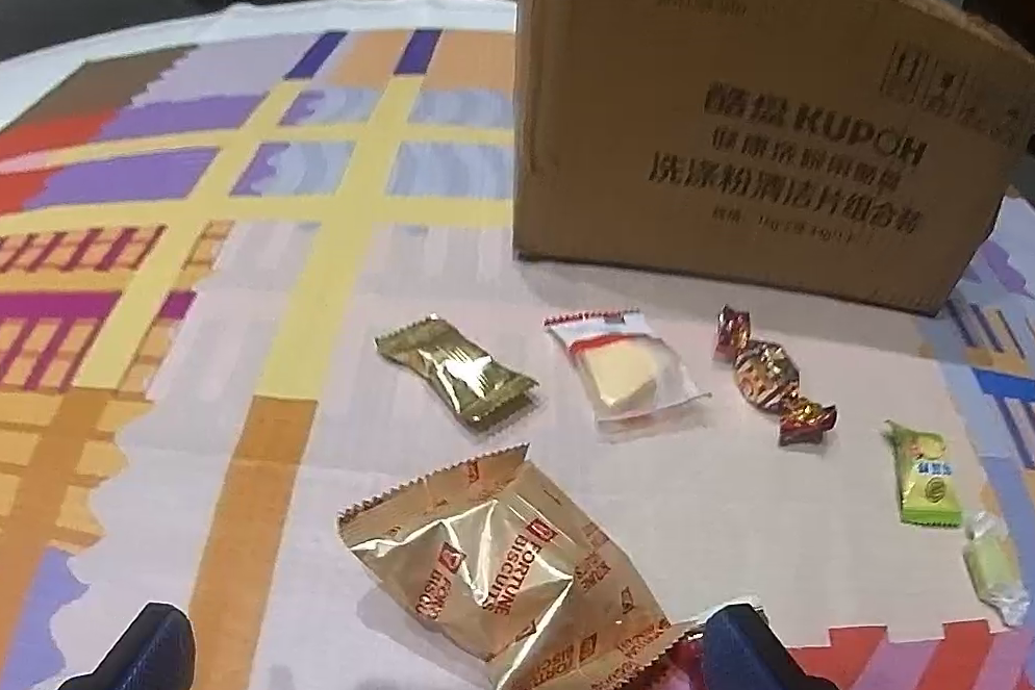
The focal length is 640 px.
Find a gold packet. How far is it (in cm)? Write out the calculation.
Position in the image: (481, 546)
Endpoints: (422, 478), (606, 689)
Apparent size = sqrt((606 - 422)**2 + (689 - 478)**2) = 280 px
True size ~ 7.1 cm
Distance = focal length * true size / apparent size = 640 * 7.1 / 280 = 16.2 cm
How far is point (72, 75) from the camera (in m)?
0.510
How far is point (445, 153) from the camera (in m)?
0.340
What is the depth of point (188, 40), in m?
0.538
